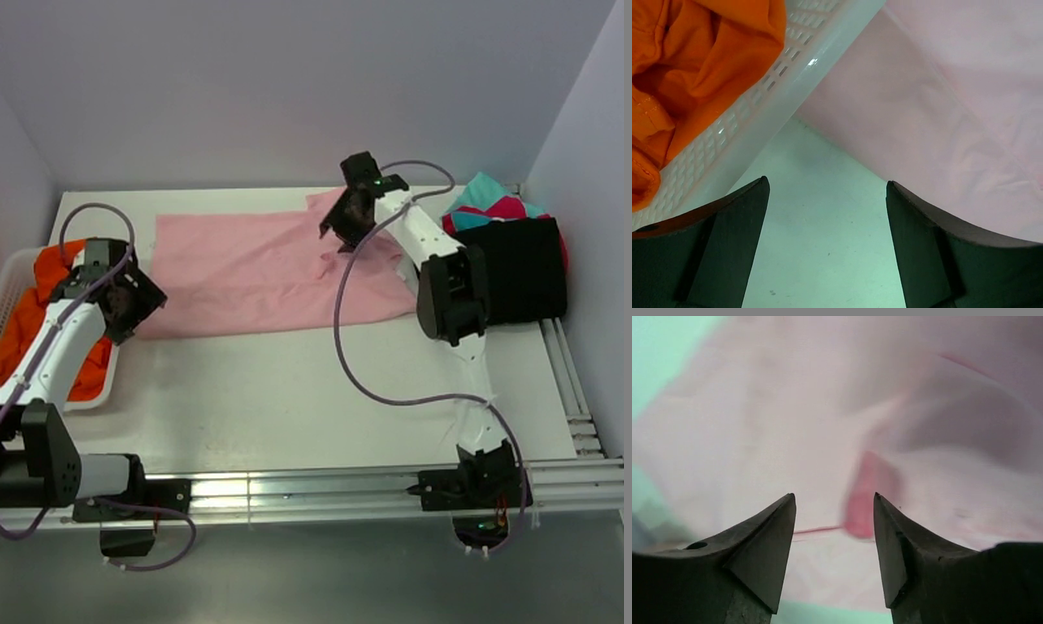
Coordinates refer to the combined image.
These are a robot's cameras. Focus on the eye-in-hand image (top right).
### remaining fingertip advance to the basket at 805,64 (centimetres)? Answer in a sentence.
Along the gripper's pointing direction, the basket at 805,64 lies ahead of the fingertips by 3.2 cm.

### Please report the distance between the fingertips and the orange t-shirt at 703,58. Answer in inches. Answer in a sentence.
The gap from the gripper tips to the orange t-shirt at 703,58 is around 4.4 in.

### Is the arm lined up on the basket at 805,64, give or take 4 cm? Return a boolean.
false

